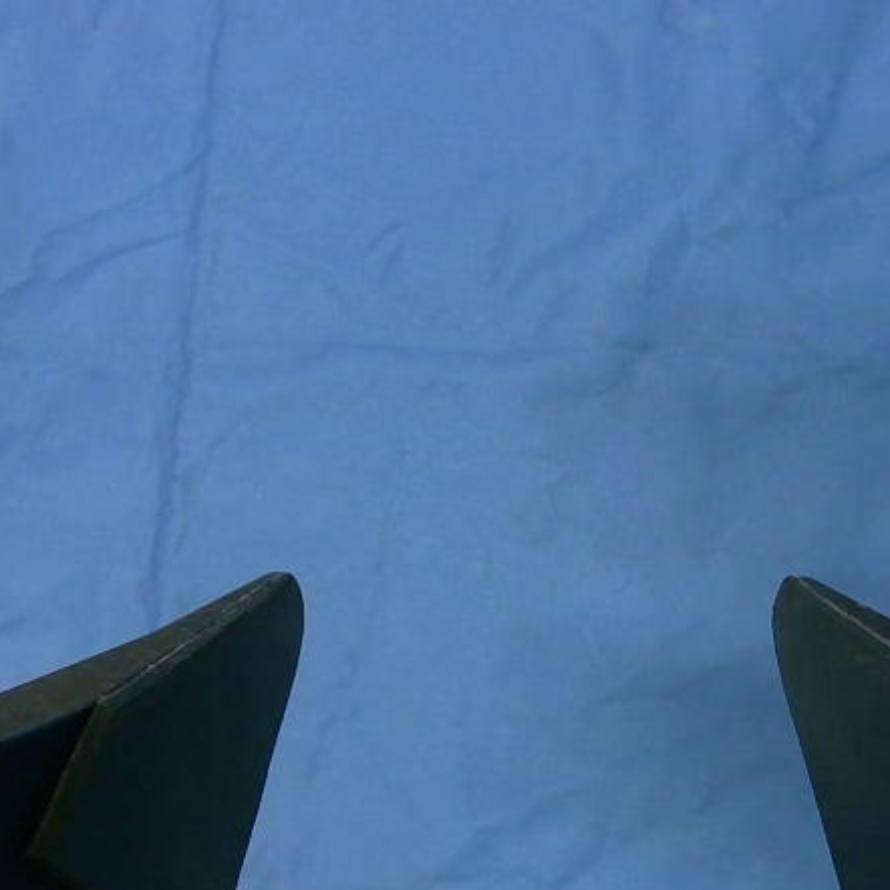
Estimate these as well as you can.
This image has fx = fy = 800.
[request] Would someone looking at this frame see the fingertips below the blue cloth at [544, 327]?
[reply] yes
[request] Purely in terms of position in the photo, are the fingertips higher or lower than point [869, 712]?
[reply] higher
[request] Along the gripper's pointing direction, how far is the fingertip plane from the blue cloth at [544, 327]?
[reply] 0.161 m
